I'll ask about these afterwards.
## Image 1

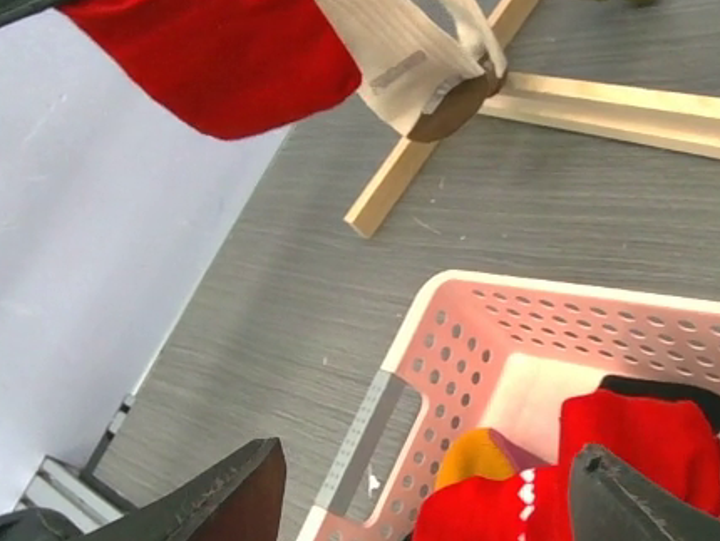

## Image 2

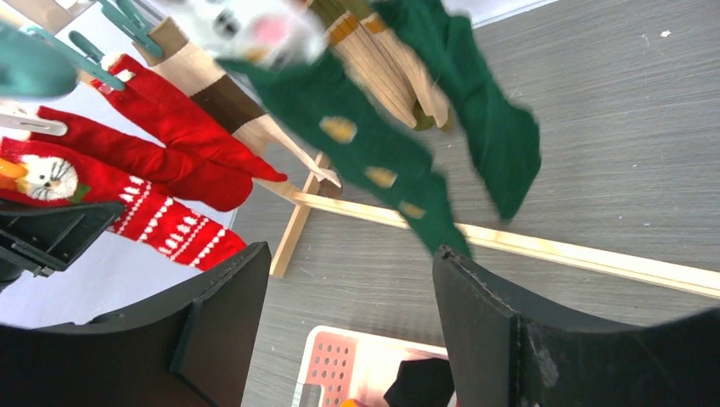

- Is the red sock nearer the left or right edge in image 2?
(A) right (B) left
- B
